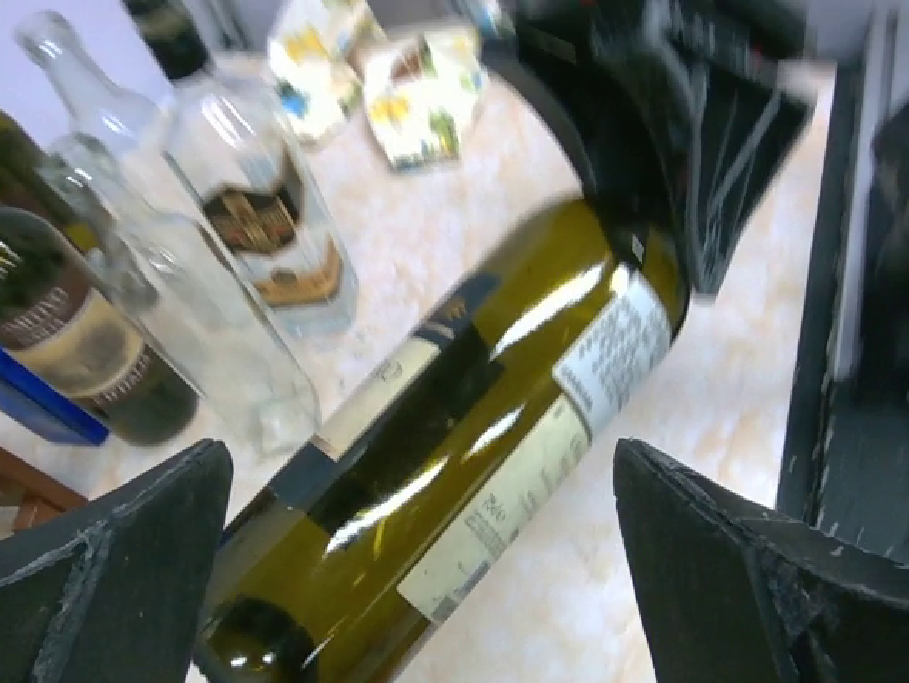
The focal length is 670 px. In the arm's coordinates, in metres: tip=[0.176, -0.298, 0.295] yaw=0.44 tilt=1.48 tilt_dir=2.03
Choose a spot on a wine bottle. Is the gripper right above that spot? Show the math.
Wine bottle: pixel (382, 520)
Spot straight below the gripper: (470, 548)
Error right in the image ≈ -0.023 m
Error up in the image ≈ 0.005 m
Image right, in the arm's axes = (cos(yaw), sin(yaw)) = (cos(0.44), sin(0.44)) = (0.905, 0.426)
Image up, in the arm's axes = (-sin(yaw), cos(yaw)) = (-0.426, 0.905)
Move = error right · image right + error up · image up = -0.023 · (0.905, 0.426) + 0.005 · (-0.426, 0.905) = (-0.023, -0.005) m
Goal = tip + move = (0.176, -0.298) + (-0.023, -0.005) = (0.153, -0.303) m
Distance to move = √((-0.023)² + (-0.005)²) = 0.024 m
Lined up (within 0.02 m)? 0.024 ≥ 0.02, so no
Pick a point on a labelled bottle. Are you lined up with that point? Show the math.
Labelled bottle: pixel (179, 293)
Spot straight below the gripper: (470, 548)
Error right in the image ≈ -0.157 m
Error up in the image ≈ 0.166 m
Image right, in the arm's axes = (cos(yaw), sin(yaw)) = (cos(0.44), sin(0.44)) = (0.905, 0.426)
Image up, in the arm's axes = (-sin(yaw), cos(yaw)) = (-0.426, 0.905)
Move = error right · image right + error up · image up = -0.157 · (0.905, 0.426) + 0.166 · (-0.426, 0.905) = (-0.213, 0.083) m
Goal = tip + move = (0.176, -0.298) + (-0.213, 0.083) = (-0.037, -0.215) m
Distance to move = √((-0.213)² + 0.083²) = 0.229 m
Lined up (within 0.02 m)? 0.229 ≥ 0.02, so no
